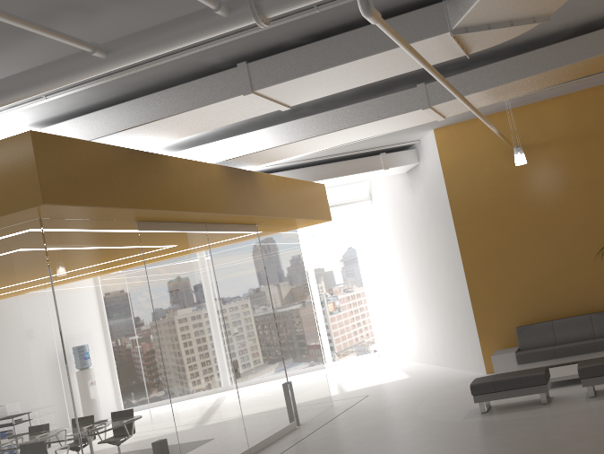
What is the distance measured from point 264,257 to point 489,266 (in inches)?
162

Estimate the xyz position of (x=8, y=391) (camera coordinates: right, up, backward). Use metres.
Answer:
(-2.95, -1.66, -8.14)

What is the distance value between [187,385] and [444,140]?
6931mm

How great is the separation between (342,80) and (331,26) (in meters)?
0.70

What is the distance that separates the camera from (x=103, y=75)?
7.91 meters

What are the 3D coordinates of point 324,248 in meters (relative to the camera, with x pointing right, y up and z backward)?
(0.64, -0.61, -22.06)

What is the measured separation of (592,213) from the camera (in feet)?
43.8

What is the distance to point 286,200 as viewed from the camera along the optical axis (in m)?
12.9

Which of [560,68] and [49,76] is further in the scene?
[560,68]

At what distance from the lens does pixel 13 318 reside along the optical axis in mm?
8125

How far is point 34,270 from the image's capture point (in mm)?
8039

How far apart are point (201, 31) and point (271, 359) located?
289 inches

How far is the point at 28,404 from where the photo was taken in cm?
805

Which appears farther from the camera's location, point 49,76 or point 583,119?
point 583,119

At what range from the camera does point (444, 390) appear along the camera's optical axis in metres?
13.1

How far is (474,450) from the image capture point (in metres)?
8.45

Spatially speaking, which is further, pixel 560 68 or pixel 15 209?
pixel 560 68

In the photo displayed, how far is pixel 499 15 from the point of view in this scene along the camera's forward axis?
7.13 m

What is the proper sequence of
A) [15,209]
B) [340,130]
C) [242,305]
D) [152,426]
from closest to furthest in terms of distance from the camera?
[15,209], [152,426], [340,130], [242,305]

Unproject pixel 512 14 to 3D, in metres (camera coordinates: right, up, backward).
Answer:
(1.92, 1.93, -7.18)

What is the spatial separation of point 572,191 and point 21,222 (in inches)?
363

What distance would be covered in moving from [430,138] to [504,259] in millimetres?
2613

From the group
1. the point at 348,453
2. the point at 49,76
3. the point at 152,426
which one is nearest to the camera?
the point at 49,76
